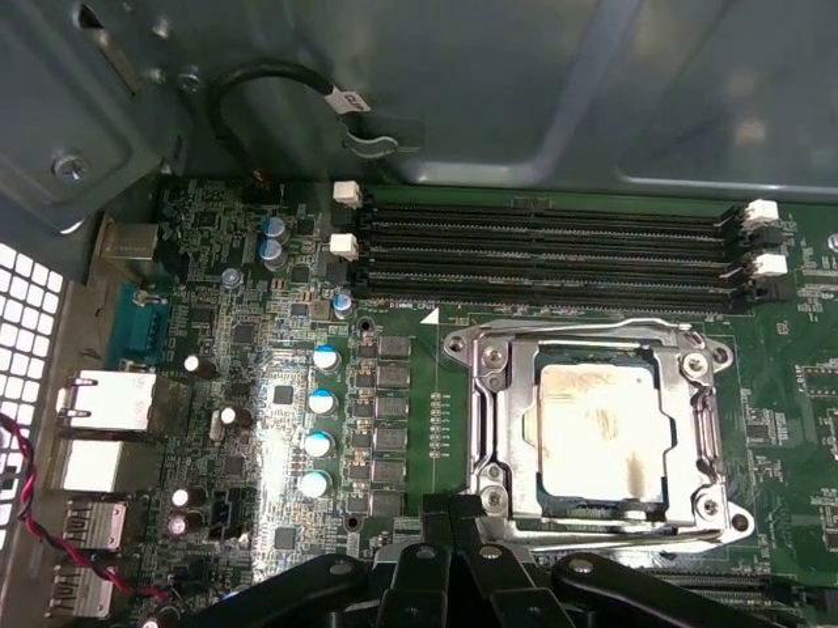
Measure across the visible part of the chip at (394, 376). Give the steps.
Real size ≈ 1.1 cm
Edge pixels: (376, 376), (409, 376)
Apparent size = 409 - 376 = 33 px
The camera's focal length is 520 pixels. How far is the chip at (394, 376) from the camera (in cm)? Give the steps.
Depth = focal length · real size / apparent size = 520 · 1.1 / 33 = 17.3 cm
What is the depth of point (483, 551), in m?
0.117
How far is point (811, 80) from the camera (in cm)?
14.3
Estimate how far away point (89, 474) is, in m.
0.144
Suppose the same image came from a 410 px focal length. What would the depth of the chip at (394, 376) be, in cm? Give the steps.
Depth = focal length · real size / apparent size = 410 · 1.1 / 33 = 13.7 cm
